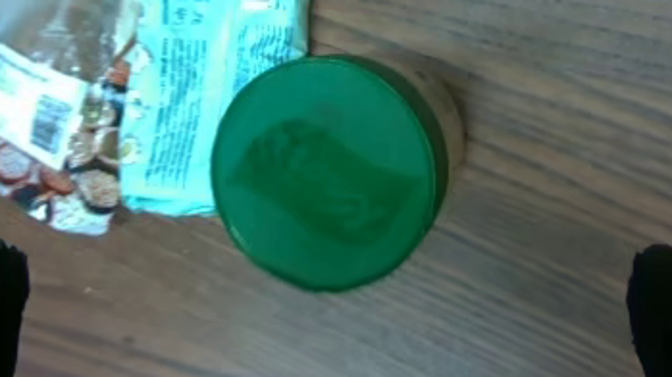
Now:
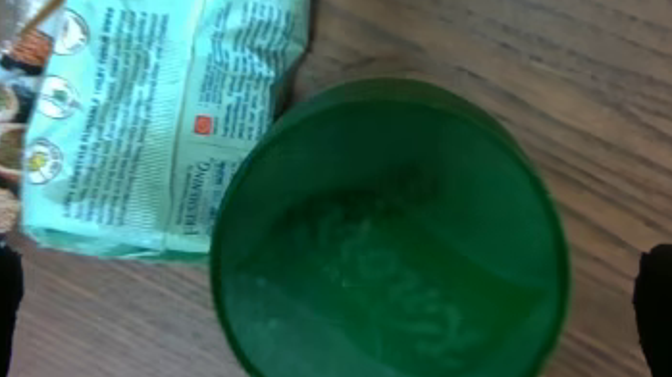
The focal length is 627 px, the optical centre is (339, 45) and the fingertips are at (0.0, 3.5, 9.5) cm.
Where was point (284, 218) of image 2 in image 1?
[252, 146]
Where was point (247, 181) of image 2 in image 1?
[228, 124]
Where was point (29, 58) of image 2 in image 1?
[119, 80]
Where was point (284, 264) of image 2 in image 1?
[255, 177]
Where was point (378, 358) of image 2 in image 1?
[320, 234]
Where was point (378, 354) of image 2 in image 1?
[320, 232]
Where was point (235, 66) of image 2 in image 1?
[254, 70]
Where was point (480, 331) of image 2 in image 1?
[381, 209]
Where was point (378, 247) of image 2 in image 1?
[312, 159]
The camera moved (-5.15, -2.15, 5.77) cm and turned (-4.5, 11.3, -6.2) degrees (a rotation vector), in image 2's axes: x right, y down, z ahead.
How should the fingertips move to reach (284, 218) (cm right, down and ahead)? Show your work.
Match in image 1: (252, 146)
Lens distortion: small
With the camera's turn undone = (252, 146) rotated by (4.5, -11.3, 6.2) degrees = (114, 82)
Parallax in x = 114 − 284 = -170 px
Pixels from centre = 114 − 339 = -225 px
Depth = (focal length × move right − pixels from centre × move ahead) ÷ parallax = (627 × (-5.15) − (-225) × 5.77) ÷ (-170) = (-3229.05 − (-1298.25)) ÷ (-170) = -1930.8 ÷ (-170) = 11.4 cm
Right of the camera = (x − centre x) × depth ÷ focal length = (284 − 339) × 11.4 ÷ 627 = -1.0 cm
Down from the camera = (y − centre y) × depth ÷ focal length = (218 − 45) × 11.4 ÷ 627 = 3.1 cm
Offset = (right, down, depth) − fingertips = (-1.0, 3.1, 11.4) − (0.0, 3.5, 9.5) = (-1.0, -0.4, 1.9) cm
If I closed now, would that point be between the fingertips? no
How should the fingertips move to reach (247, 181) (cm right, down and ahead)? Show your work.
Match in image 1: (228, 124)
Lens distortion: small
With the camera's turn undone = (228, 124) rotated by (4.5, -11.3, 6.2) degrees = (90, 57)
Parallax in x = 90 − 247 = -157 px
Pixels from centre = 90 − 339 = -249 px
Depth = (focal length × move right − pixels from centre × move ahead) ÷ parallax = (627 × (-5.15) − (-249) × 5.77) ÷ (-157) = (-3229.05 − (-1436.73)) ÷ (-157) = -1792.32 ÷ (-157) = 11.4 cm
Right of the camera = (x − centre x) × depth ÷ focal length = (247 − 339) × 11.4 ÷ 627 = -1.7 cm
Down from the camera = (y − centre y) × depth ÷ focal length = (181 − 45) × 11.4 ÷ 627 = 2.5 cm
Offset = (right, down, depth) − fingertips = (-1.7, 2.5, 11.4) − (0.0, 3.5, 9.5) = (-1.7, -1.0, 1.9) cm
If I closed now, would that point be between the fingertips? no
